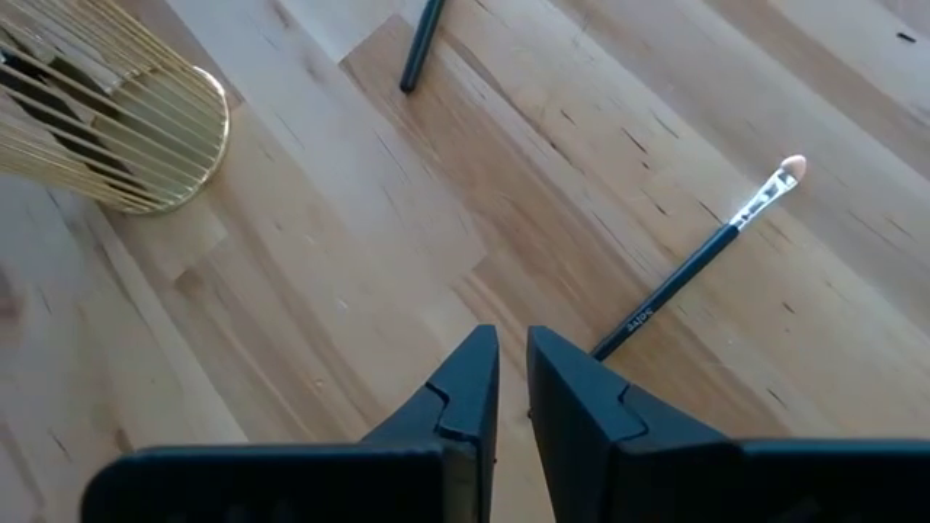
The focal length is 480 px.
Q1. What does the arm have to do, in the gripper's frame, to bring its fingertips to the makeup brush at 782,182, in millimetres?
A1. 109 mm right / 21 mm up / 87 mm forward

